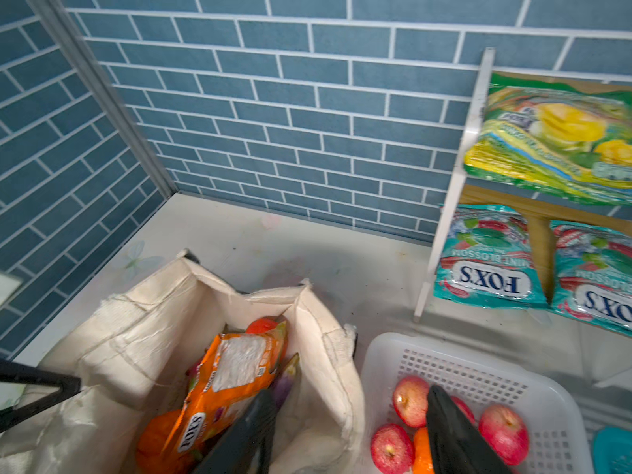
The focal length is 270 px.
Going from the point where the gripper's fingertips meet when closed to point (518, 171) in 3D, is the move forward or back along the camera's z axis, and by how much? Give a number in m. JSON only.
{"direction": "forward", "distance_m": 0.104}

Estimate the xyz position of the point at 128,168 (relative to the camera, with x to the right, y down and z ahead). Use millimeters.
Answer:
(-478, -164, 759)

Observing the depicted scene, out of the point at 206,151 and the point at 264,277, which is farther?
the point at 206,151

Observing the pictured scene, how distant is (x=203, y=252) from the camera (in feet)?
2.191

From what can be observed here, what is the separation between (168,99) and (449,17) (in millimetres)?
571

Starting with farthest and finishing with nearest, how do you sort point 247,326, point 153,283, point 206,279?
1. point 247,326
2. point 206,279
3. point 153,283

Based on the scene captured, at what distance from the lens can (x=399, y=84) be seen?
419mm

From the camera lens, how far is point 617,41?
0.288 metres

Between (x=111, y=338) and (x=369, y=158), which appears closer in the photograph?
(x=111, y=338)

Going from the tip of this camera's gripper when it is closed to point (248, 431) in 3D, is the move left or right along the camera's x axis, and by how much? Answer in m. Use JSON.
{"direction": "left", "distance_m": 0.027}

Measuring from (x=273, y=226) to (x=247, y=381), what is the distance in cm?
40.8

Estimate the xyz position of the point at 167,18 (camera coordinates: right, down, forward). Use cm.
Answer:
(-24.8, -34.8, 50.2)

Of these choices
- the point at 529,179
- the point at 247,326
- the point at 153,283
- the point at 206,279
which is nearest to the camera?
the point at 529,179

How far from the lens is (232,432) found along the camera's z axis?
7.0 cm

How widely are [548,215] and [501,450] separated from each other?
340 millimetres

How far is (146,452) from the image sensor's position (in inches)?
12.34

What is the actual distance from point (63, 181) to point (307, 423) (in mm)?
685

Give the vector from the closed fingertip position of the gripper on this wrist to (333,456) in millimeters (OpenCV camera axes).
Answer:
(10, 172, 192)

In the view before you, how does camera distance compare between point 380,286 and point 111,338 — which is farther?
point 380,286

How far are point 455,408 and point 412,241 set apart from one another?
575 mm

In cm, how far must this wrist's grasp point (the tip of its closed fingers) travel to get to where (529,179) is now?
21.1

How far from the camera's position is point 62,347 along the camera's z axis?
290mm

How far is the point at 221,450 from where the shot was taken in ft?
0.211

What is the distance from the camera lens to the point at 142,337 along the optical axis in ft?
1.020

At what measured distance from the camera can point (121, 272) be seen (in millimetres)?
663

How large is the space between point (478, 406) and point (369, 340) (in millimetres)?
191

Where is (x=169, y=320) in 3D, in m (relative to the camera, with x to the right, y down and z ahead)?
(-0.165, 0.090, 0.322)
